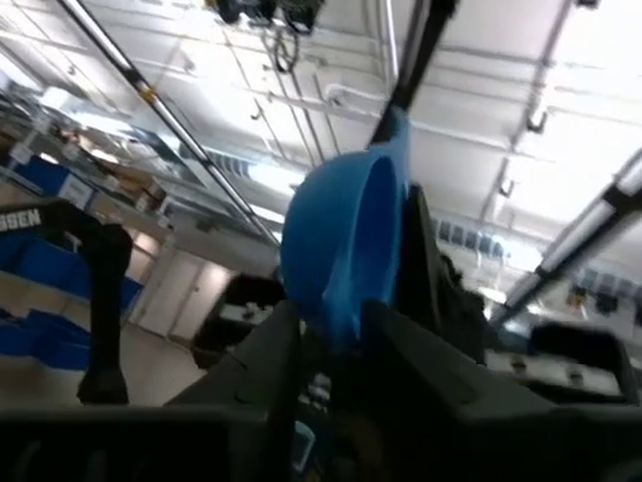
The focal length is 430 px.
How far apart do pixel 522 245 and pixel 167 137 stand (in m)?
3.201

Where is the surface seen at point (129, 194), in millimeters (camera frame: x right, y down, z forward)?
(-2052, -490, 4435)

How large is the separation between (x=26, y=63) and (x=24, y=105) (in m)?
0.441

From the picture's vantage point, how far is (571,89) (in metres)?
2.259

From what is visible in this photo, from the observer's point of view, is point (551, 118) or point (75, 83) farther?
point (75, 83)

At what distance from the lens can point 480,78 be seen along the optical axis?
95.13 inches

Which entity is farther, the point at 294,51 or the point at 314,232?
the point at 294,51

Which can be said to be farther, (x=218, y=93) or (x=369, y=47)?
(x=218, y=93)

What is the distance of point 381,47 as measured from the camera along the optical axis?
8.104 feet

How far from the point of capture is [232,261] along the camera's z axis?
15.867 ft

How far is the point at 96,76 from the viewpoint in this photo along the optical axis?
3.649 meters

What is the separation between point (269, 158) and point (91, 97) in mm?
1826

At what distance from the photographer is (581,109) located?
234.1 centimetres

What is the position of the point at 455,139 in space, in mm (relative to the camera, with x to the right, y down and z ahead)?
(868, -660, 2906)

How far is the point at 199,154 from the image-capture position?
3.978 meters

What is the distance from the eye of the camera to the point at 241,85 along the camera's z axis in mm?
3196

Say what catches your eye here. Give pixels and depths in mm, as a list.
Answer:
- blue bowl (333, 315): 101 mm

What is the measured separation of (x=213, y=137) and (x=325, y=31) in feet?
5.948
